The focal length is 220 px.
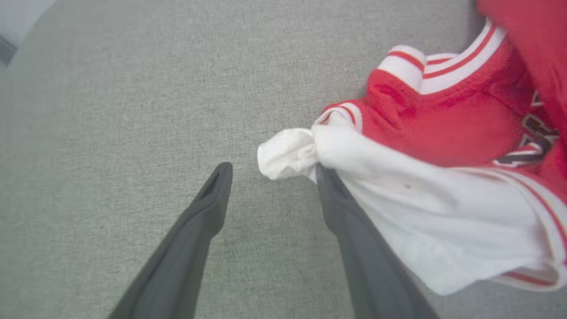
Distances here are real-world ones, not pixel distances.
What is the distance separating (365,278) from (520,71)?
189mm

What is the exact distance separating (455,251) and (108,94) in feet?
0.873

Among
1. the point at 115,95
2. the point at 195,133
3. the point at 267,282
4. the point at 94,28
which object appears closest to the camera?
the point at 267,282

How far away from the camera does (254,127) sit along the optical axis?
162 mm

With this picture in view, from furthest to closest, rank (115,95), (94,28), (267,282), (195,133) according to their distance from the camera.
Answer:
(94,28)
(115,95)
(195,133)
(267,282)

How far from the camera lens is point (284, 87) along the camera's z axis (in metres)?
0.172

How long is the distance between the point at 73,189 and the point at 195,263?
15.9 centimetres

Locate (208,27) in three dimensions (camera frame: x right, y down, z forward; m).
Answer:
(-0.071, -0.120, 0.206)

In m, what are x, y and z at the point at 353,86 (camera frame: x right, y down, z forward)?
(0.056, -0.052, 0.169)

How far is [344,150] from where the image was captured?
90 mm

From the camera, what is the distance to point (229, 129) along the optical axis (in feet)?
0.534

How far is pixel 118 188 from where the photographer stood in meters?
0.154

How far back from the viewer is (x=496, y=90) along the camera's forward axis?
15.1 centimetres

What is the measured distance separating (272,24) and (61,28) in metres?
0.258

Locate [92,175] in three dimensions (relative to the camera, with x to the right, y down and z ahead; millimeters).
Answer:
(-144, 17, 159)

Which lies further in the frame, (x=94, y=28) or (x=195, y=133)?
(x=94, y=28)

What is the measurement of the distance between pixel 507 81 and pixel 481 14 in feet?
0.306

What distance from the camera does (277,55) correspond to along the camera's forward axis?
18.5 centimetres

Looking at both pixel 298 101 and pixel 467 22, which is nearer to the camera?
pixel 298 101

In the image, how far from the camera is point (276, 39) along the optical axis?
192 mm

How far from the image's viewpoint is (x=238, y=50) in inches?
7.50

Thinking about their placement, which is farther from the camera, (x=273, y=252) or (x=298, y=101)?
(x=298, y=101)

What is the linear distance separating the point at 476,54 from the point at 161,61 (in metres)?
0.252
